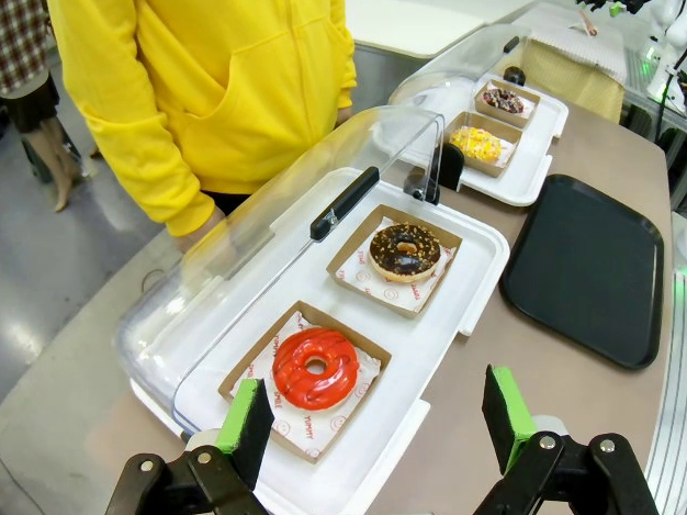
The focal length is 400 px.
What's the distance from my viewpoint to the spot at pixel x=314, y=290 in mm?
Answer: 507 mm
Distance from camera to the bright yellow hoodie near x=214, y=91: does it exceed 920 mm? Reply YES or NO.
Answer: NO
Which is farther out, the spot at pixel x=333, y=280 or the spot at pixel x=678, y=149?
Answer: the spot at pixel x=678, y=149
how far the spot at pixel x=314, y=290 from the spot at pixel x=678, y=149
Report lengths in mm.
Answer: 1581 mm
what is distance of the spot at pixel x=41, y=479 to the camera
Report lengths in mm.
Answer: 1022 mm
